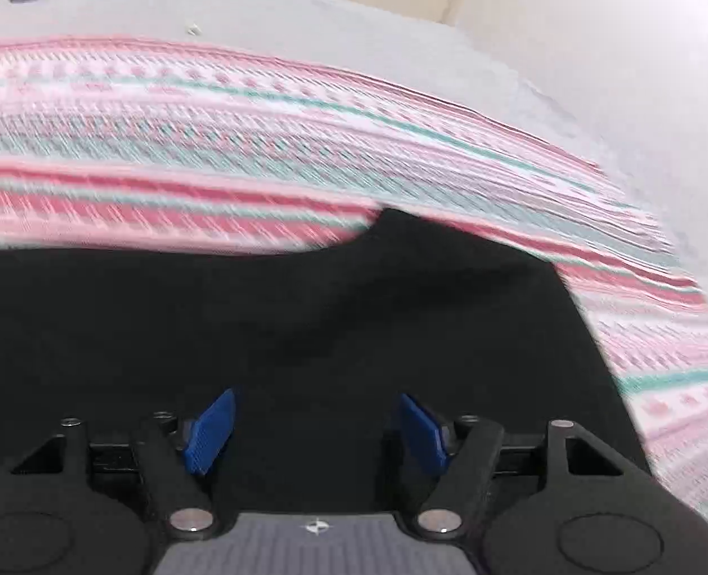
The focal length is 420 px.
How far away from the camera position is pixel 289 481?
12.7 centimetres

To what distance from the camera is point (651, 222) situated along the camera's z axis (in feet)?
1.79

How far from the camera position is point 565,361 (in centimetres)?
22.3

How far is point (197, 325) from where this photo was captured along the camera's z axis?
0.15 m

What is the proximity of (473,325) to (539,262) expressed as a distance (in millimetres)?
122

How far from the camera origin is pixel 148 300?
0.15 m

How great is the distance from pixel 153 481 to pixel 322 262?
145mm

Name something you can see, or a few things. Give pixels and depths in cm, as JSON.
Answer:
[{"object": "black pants", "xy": [228, 322], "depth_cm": 16.0}, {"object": "patterned blanket", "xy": [160, 142], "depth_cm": 25.3}]

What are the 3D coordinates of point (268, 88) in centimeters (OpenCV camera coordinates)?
(-8.2, -19.7, 37.0)

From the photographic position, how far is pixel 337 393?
0.510ft

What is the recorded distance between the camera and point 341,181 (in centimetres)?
28.5

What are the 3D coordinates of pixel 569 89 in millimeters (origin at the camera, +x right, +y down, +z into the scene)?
(904, -817, 1410)

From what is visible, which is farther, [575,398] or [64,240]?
[575,398]

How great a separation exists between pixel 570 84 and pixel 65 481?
73.68 inches

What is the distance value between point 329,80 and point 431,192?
8.91 inches

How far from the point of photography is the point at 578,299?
289 millimetres

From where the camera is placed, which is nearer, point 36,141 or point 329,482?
point 329,482

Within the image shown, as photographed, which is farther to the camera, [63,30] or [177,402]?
[63,30]
